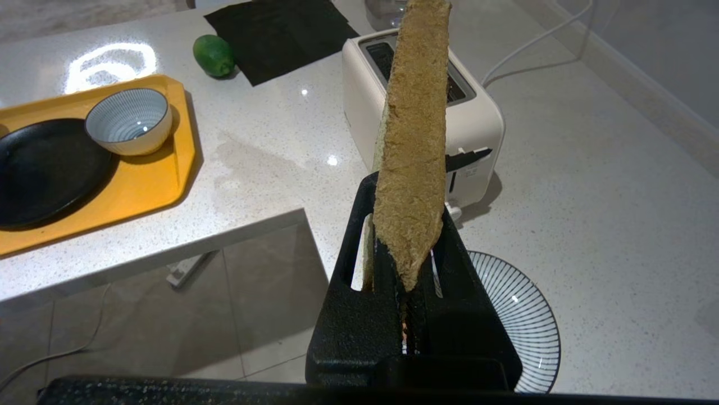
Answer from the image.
the bread at (x=413, y=141) vs the cream toaster at (x=472, y=124) farther = cream toaster
the spot at pixel (x=400, y=265) vs the striped plate at (x=522, y=315) farther = striped plate at (x=522, y=315)
the spot at pixel (x=228, y=205) vs the spot at pixel (x=55, y=63) farther = spot at pixel (x=55, y=63)
the spot at pixel (x=483, y=111) vs the spot at pixel (x=564, y=71) farther = spot at pixel (x=564, y=71)
the spot at pixel (x=58, y=50) z distance from camera (mm) = 716
depth to the spot at pixel (x=31, y=67) (mm) = 685
spatial distance the cream toaster at (x=472, y=124) to the bread at (x=413, y=141) (mm) = 303
3D distance between the striped plate at (x=522, y=315) and the spot at pixel (x=564, y=71) (mm) = 500
